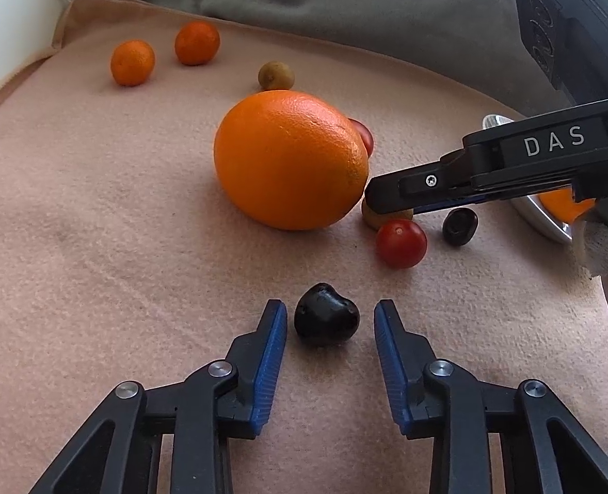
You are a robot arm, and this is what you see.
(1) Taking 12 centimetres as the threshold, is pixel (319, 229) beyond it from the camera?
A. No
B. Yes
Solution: B.
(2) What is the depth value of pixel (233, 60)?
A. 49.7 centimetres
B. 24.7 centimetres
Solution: B.
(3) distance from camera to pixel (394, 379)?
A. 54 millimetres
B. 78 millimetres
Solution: B.
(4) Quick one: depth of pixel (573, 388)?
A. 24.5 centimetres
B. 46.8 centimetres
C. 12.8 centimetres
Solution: C.
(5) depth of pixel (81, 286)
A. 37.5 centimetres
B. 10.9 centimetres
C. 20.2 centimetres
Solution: B.
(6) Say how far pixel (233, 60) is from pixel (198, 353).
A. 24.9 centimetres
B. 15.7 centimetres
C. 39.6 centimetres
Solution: A.
